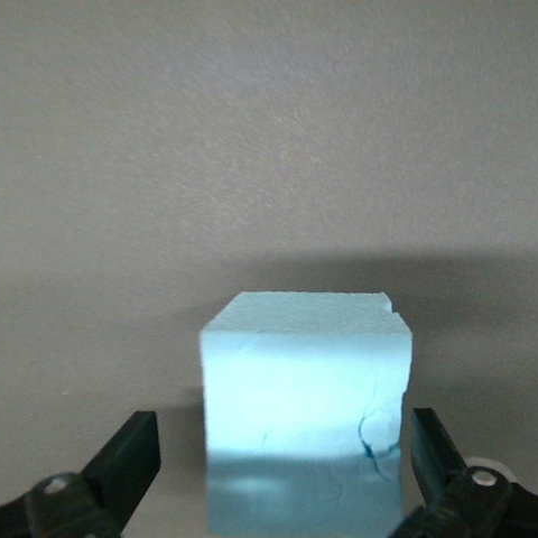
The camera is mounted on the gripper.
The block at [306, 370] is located 6.3 cm from the end effector's fingertips.
